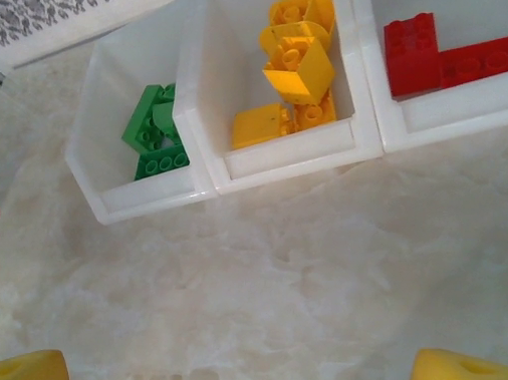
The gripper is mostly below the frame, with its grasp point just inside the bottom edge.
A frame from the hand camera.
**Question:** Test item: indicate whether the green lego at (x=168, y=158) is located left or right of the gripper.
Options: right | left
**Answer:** left

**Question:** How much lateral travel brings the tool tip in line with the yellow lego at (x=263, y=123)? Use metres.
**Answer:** right: 0.019 metres

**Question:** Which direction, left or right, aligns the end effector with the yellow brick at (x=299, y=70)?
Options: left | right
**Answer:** right

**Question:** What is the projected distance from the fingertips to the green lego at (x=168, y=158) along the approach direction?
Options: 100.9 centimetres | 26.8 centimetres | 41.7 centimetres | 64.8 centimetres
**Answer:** 26.8 centimetres

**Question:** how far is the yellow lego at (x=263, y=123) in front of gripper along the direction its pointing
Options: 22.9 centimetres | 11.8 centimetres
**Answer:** 22.9 centimetres

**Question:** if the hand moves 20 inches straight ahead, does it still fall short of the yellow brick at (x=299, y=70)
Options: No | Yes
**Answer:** No

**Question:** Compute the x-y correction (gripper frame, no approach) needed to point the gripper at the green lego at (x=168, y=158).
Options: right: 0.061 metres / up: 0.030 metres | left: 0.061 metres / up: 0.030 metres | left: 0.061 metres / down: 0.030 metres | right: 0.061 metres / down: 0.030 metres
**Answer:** left: 0.061 metres / down: 0.030 metres

